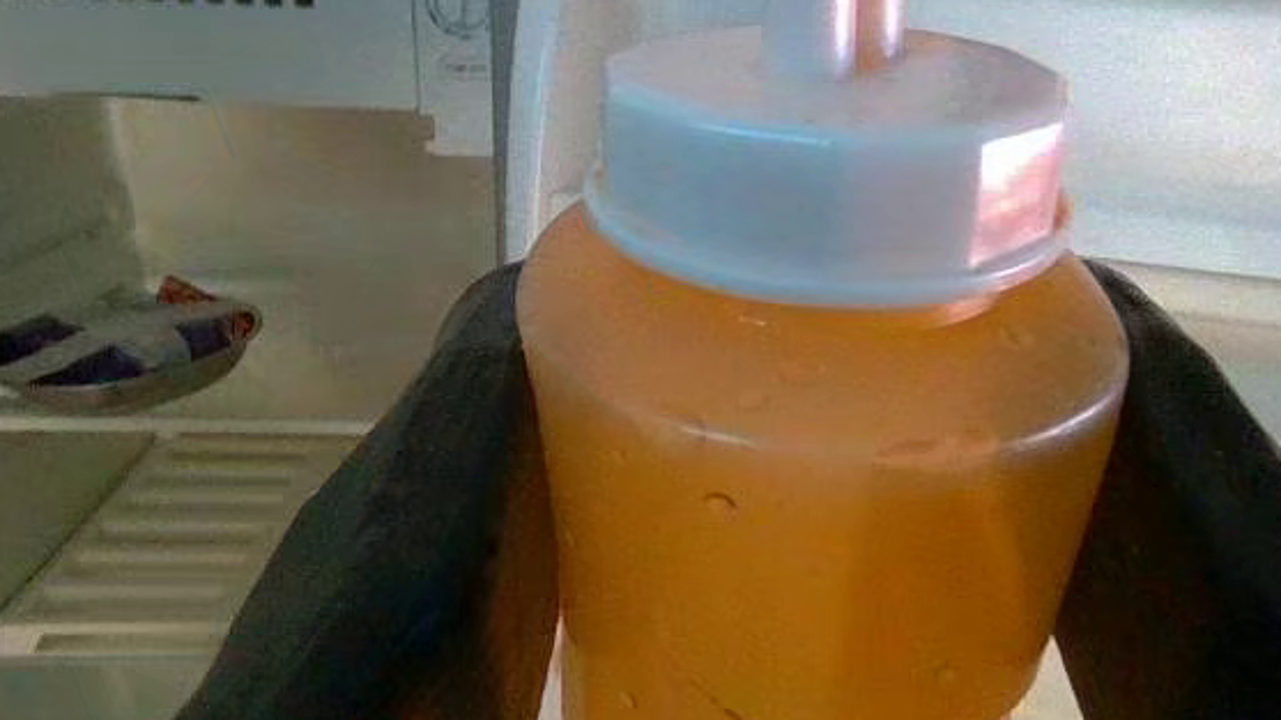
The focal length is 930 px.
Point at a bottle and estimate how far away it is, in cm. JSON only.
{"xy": [829, 360], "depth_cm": 6.1}
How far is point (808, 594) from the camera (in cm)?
6.4
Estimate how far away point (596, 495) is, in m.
0.066
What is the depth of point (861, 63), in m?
0.068
